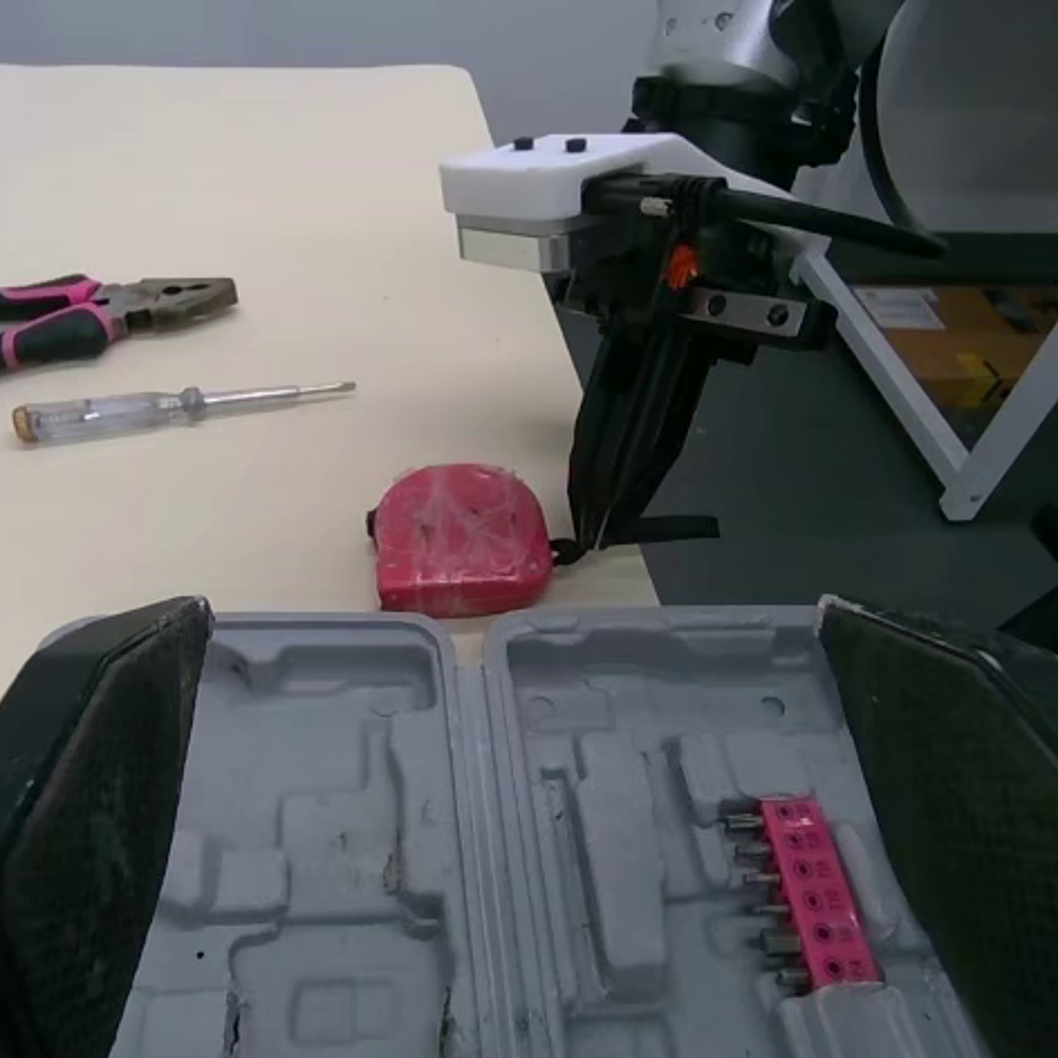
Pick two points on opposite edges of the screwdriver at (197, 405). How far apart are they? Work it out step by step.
Real size ≈ 13.1 cm
Opposite edges: (15, 425), (354, 389)
Size in the image = √((354 − 15)² + (425 − 389)²) = 341 px
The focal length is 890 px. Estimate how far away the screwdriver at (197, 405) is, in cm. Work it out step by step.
Distance from the camera = focal length × real size ÷ size in the image = 890 × 13.1 ÷ 341 = 34.2 cm
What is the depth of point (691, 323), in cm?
25.1
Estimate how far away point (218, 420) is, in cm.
35.1
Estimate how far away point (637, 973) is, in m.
0.20
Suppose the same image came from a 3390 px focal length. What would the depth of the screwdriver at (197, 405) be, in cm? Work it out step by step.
Distance from the camera = focal length × real size ÷ size in the image = 3390 × 13.1 ÷ 341 = 130.2 cm
